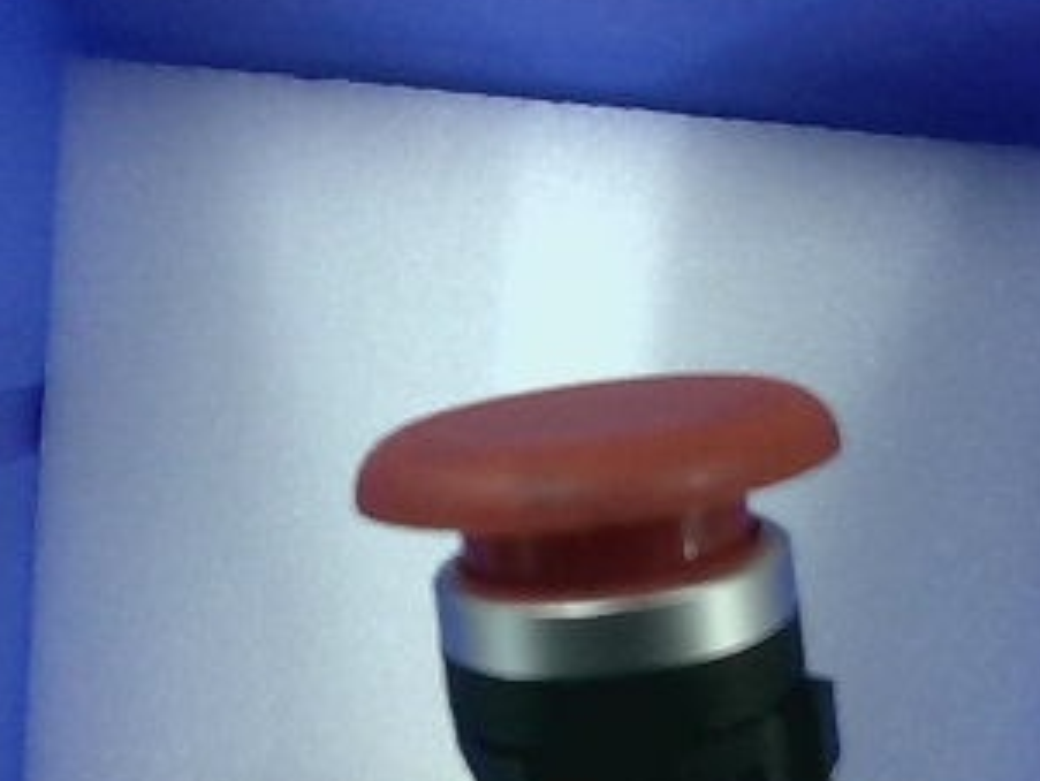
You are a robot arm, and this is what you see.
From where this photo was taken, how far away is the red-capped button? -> Looks like 5.2 inches.
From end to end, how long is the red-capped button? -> Around 1.5 inches long.
